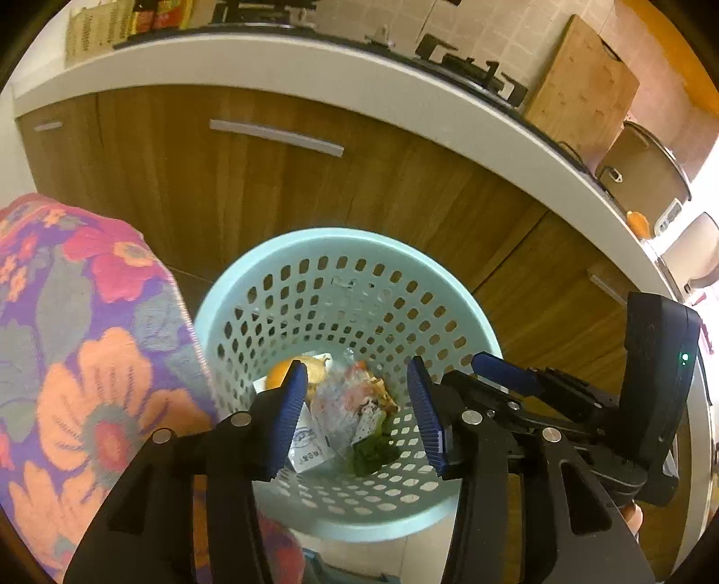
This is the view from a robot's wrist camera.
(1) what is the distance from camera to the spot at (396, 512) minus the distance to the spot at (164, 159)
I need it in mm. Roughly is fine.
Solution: -99
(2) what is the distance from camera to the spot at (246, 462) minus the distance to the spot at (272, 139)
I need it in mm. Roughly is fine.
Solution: -164
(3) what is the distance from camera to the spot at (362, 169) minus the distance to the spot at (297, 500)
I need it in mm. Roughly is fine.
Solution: 105
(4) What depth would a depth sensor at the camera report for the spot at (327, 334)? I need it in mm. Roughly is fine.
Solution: 393
